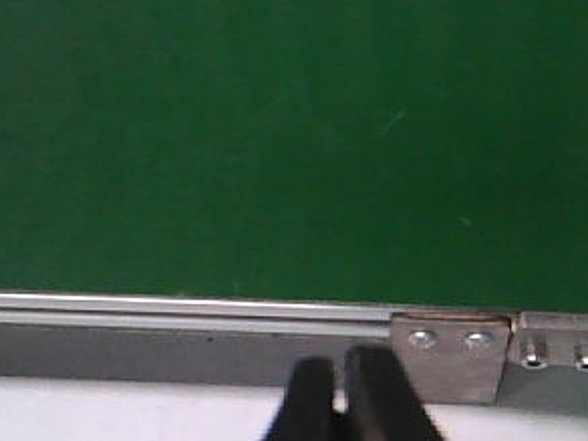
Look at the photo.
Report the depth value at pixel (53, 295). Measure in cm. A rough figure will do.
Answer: Looks like 28 cm.
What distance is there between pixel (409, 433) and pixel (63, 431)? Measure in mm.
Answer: 264 mm or so.
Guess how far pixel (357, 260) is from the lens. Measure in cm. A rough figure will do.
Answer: 28 cm.
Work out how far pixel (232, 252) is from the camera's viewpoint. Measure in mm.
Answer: Around 286 mm.
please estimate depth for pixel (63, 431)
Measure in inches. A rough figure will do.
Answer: Roughly 13 in from the viewpoint.
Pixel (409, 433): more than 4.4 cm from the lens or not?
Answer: Yes
